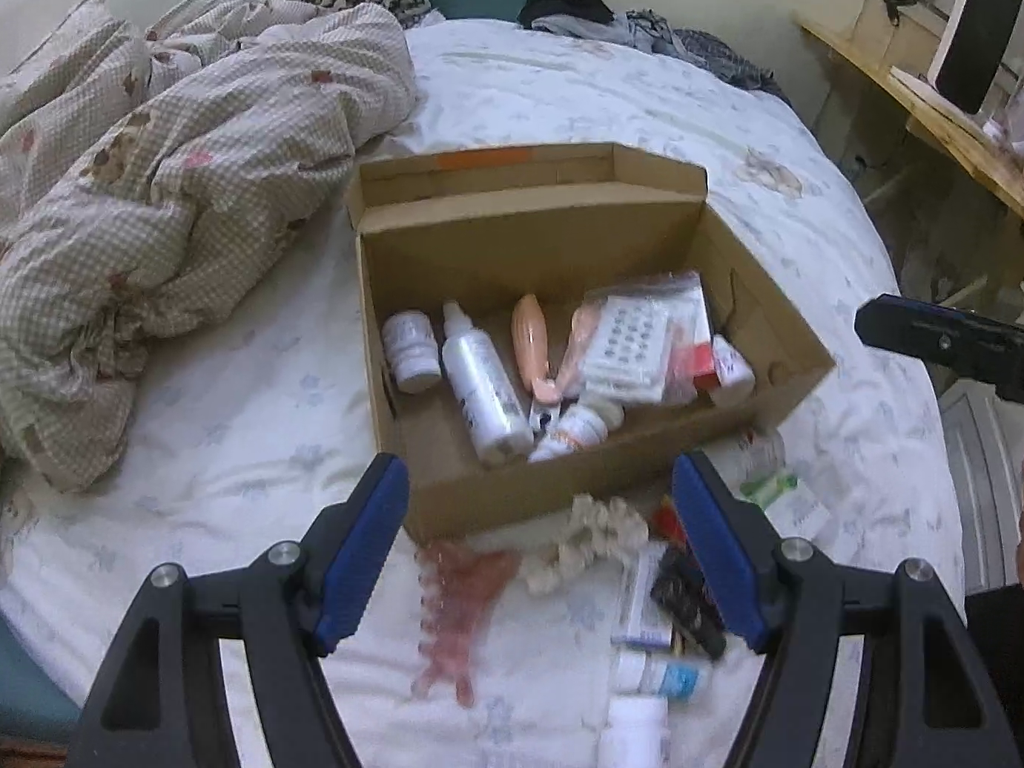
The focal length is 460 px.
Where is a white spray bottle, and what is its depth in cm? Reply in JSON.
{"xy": [485, 386], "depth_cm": 29.4}
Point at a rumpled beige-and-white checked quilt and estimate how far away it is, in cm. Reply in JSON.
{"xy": [167, 208], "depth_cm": 25.0}
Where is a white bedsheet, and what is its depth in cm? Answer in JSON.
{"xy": [612, 104], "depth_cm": 67.1}
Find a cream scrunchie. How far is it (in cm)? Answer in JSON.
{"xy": [590, 539], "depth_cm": 25.2}
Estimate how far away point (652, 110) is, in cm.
66.5
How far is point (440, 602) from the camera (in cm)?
23.0
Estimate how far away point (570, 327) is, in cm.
38.1
